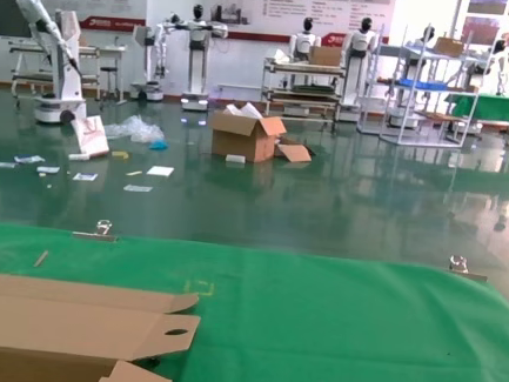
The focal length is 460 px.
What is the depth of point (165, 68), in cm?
567.6
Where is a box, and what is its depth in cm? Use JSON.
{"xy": [247, 136], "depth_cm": 394.5}
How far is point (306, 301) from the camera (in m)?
0.612
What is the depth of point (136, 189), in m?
3.234
